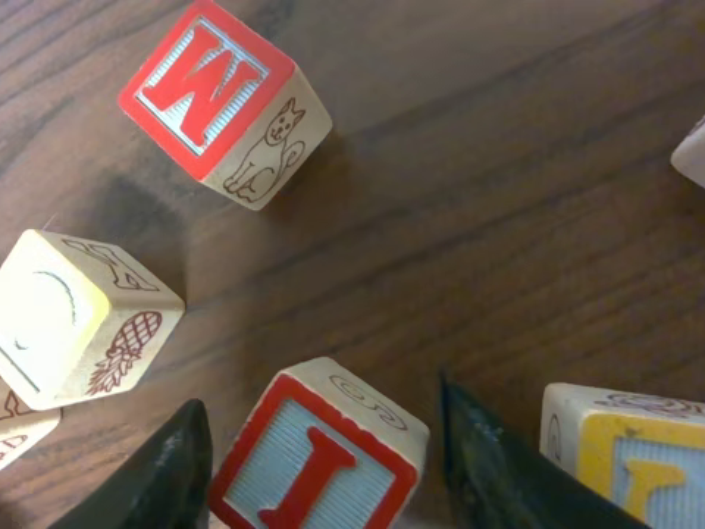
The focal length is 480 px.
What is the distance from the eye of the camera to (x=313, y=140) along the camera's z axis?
11.5 centimetres

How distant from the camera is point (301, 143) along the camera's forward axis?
11.1cm

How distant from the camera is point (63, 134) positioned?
0.447 ft

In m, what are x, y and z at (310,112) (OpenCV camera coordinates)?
(-0.009, -0.033, 0.104)

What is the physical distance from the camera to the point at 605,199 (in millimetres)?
106

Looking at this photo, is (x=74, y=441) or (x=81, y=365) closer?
(x=81, y=365)

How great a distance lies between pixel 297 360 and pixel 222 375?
0.066ft

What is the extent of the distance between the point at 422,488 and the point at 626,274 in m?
0.063

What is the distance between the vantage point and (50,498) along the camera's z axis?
123 mm

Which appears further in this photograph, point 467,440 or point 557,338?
point 557,338

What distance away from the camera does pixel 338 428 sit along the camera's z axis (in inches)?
3.21

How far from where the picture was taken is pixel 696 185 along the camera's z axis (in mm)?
103

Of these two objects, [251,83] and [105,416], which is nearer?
[251,83]

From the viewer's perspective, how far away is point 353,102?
4.71 inches

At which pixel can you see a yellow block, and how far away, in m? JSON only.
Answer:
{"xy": [669, 454], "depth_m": 0.071}

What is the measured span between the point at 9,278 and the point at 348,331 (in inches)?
3.02

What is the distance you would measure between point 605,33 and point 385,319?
8.1 centimetres

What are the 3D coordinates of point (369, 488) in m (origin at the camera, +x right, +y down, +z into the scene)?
(0.003, 0.037, 0.079)
